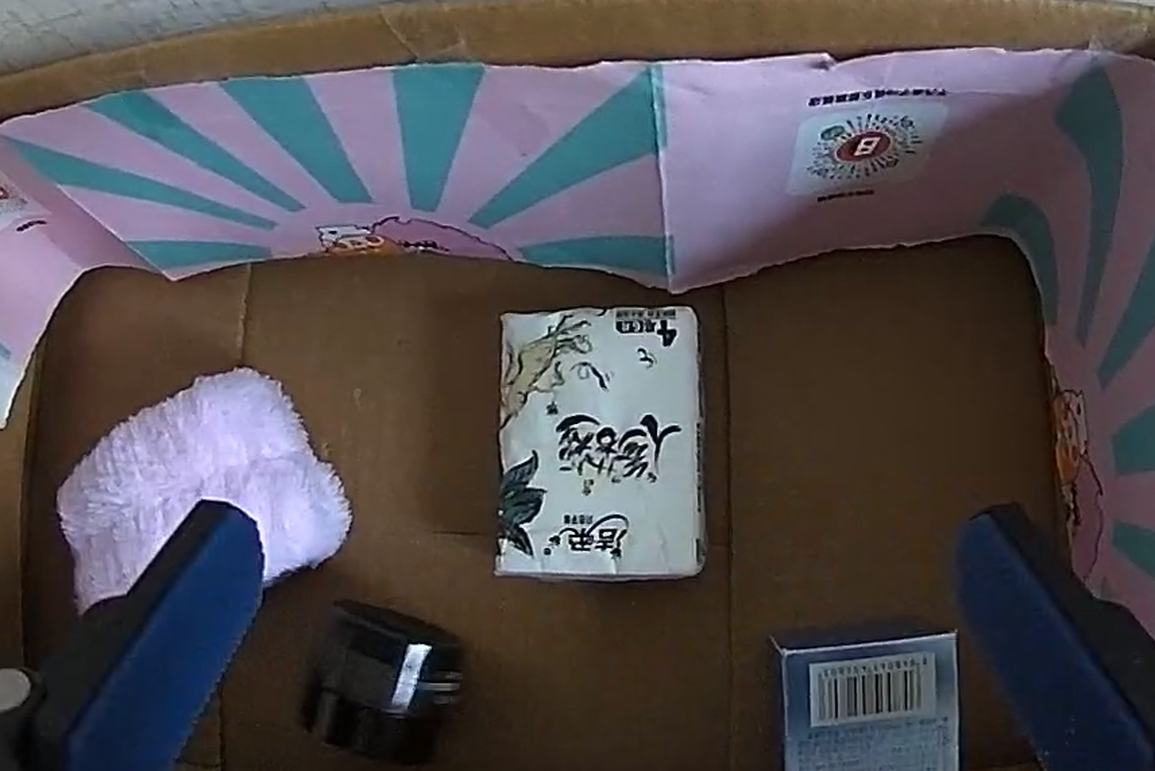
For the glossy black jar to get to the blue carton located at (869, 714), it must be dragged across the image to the right.
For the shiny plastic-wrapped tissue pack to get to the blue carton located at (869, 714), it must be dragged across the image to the right.
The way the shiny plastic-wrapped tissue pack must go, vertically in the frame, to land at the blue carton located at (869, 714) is down.
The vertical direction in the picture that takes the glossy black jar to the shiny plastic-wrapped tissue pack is up.
